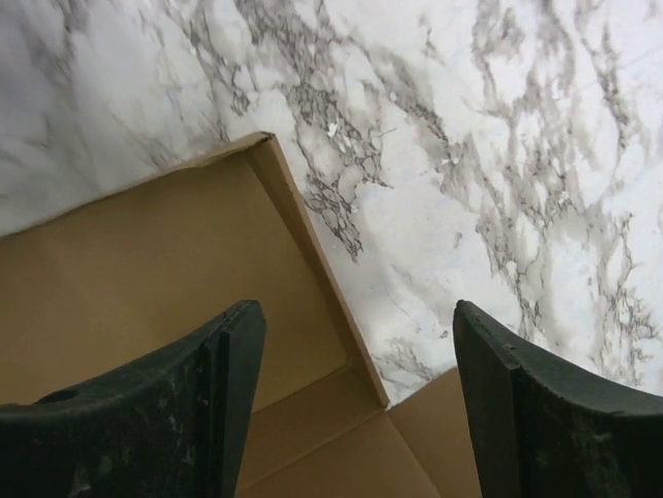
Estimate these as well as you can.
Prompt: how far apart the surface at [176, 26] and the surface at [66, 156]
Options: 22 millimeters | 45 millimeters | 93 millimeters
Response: 93 millimeters

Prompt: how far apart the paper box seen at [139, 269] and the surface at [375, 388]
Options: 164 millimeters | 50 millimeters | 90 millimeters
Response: 164 millimeters

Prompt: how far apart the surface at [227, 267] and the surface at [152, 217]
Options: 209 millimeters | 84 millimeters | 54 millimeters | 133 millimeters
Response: 54 millimeters

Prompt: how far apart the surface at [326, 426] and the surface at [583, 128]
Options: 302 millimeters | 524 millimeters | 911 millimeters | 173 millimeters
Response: 302 millimeters

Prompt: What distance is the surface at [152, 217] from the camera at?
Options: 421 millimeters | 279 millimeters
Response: 279 millimeters

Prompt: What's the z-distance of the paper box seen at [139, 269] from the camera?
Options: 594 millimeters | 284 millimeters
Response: 284 millimeters

